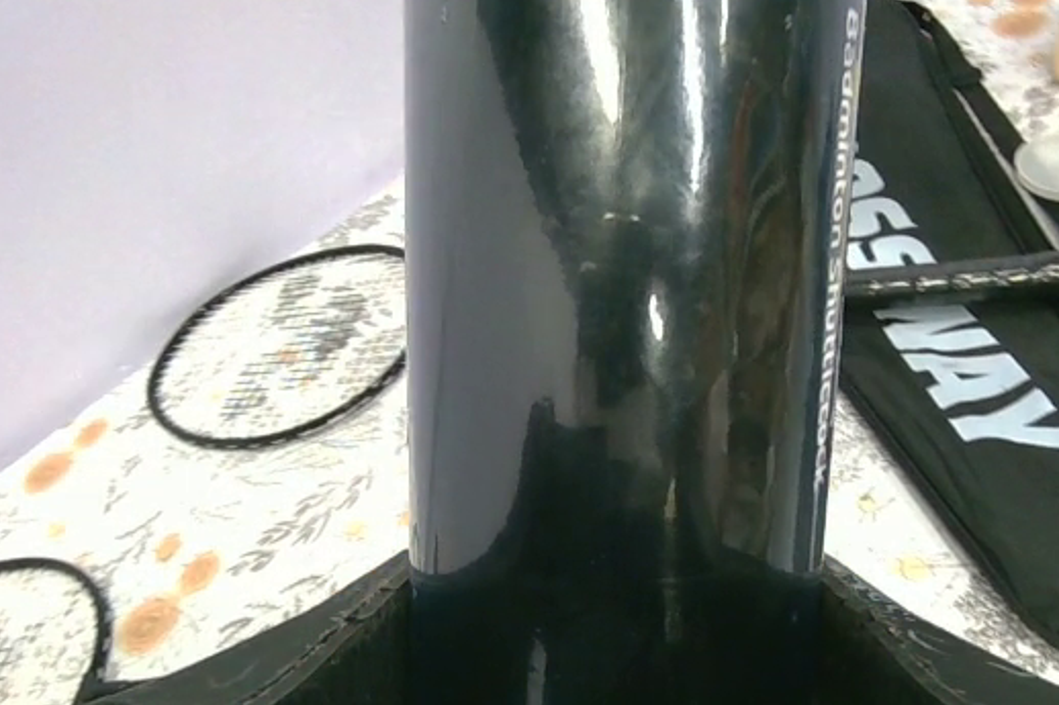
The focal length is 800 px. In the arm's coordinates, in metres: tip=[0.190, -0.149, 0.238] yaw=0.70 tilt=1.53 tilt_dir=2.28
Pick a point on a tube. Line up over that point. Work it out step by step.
Tube: pixel (624, 338)
Spot straight below the gripper: (614, 570)
Error right in the picture ≈ 0.018 m
Error up in the picture ≈ -0.007 m, after correcting for the viewing angle (in raw pixels, the point is above the landing spot)
Picture right, in the arm's axes = (cos(yaw), sin(yaw)) = (cos(0.70), sin(0.70)) = (0.765, 0.644)
Picture up, in the arm's axes = (-sin(yaw), cos(yaw)) = (-0.644, 0.765)
Move = error right × picture right + error up × picture up = 0.018 × (0.765, 0.644) + (-0.007) × (-0.644, 0.765) = (0.018, 0.006) m
New position = tip + move = (0.190, -0.149) + (0.018, 0.006) = (0.208, -0.143) m
Length of the move = √(0.018² + 0.006²) = 0.019 m
Lined up before the move (within 0.02 m)? 0.019 < 0.02, so yes
